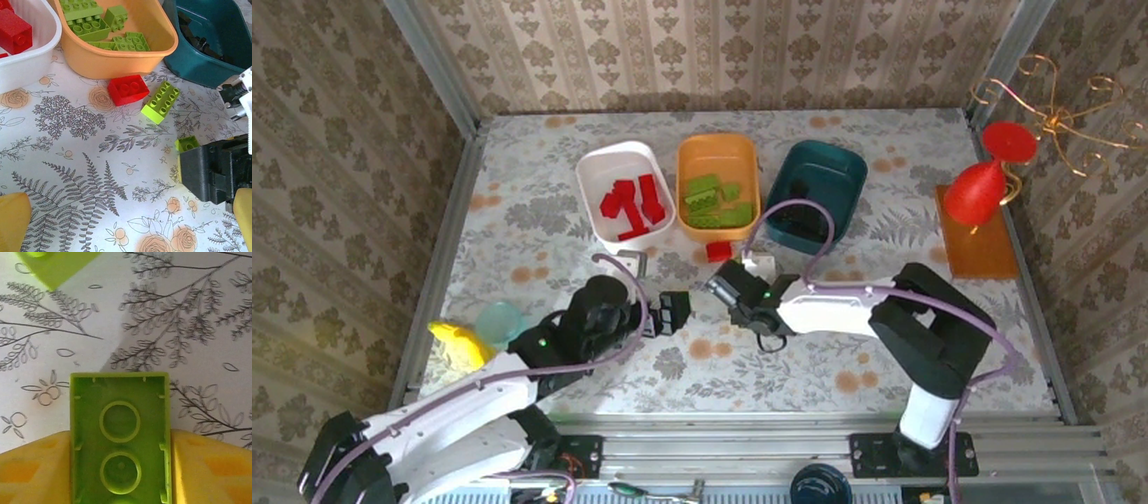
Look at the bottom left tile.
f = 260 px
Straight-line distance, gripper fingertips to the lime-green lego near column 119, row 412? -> 0.016 m in a straight line.
